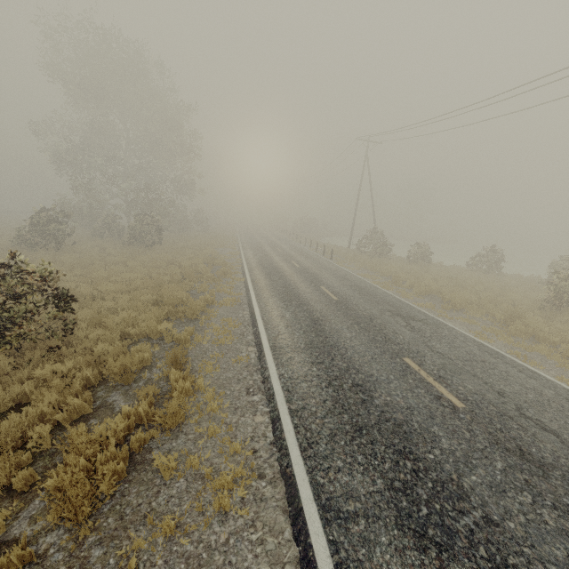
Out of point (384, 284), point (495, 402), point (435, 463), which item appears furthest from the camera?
point (384, 284)

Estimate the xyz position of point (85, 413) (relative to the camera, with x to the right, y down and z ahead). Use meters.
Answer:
(-3.74, 2.44, 5.36)

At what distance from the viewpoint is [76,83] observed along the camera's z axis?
23625 millimetres

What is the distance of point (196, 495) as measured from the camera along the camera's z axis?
3889 mm

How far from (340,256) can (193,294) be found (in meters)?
18.6

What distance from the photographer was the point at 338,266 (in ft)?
71.3

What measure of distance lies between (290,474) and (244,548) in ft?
3.53

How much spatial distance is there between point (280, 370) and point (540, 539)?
15.7ft

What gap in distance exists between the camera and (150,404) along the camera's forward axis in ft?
17.7

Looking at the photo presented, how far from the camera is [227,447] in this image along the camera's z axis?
4.75m

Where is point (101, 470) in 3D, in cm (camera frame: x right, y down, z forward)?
(-249, 254, 388)

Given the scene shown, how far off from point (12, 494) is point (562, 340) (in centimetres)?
1486

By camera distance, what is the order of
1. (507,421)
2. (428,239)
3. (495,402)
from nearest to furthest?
(507,421), (495,402), (428,239)

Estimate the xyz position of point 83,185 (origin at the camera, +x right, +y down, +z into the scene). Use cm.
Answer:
(-1845, -908, 2606)

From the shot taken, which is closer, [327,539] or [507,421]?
[327,539]

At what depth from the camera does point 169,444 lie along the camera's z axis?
473 centimetres

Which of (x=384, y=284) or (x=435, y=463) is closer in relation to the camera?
(x=435, y=463)

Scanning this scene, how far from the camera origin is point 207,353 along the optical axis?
7746mm

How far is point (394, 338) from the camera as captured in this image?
8938mm

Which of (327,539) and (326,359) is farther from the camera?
(326,359)
